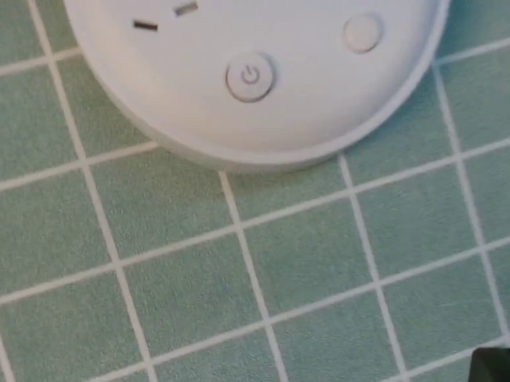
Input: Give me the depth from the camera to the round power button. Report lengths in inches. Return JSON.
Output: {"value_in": 7.4}
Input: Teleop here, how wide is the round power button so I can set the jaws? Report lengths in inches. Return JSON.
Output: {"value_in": 0.6}
